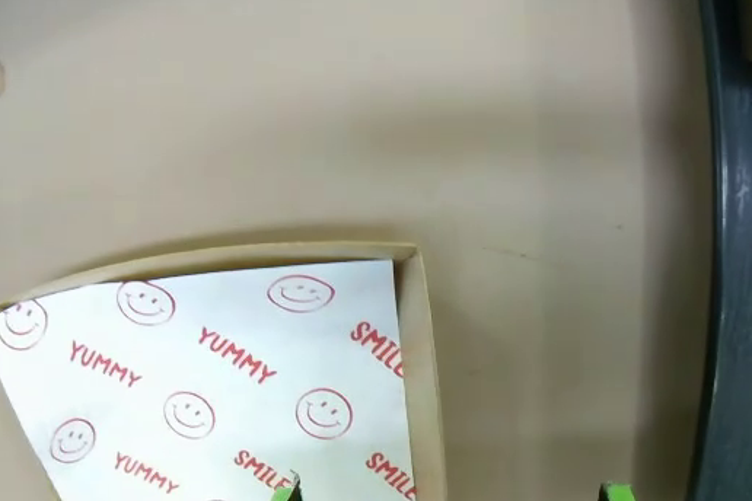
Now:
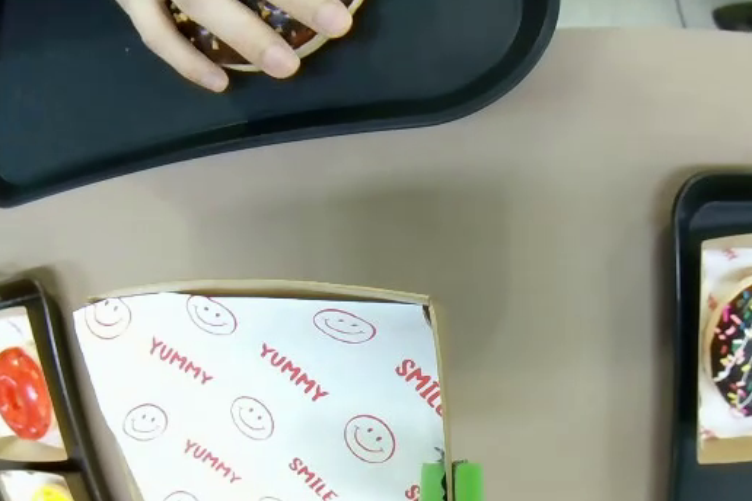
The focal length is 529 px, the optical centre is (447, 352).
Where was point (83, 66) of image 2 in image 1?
out of view
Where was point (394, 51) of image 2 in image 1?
out of view
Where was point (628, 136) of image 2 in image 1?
out of view
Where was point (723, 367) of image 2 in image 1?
out of view
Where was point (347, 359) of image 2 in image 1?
moved
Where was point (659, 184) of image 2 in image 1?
out of view
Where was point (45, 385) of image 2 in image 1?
out of view
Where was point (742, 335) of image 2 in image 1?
out of view
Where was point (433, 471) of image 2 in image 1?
moved
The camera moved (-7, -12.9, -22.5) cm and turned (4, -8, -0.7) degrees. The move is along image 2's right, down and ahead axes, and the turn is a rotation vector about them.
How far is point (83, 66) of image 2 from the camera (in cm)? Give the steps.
Same point in image 1: out of view, so can't triangulate
Estimated depth ≈ 31.7 cm
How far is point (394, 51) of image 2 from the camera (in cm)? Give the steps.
Same point in image 1: out of view, so can't triangulate
Estimated depth ≈ 29.6 cm
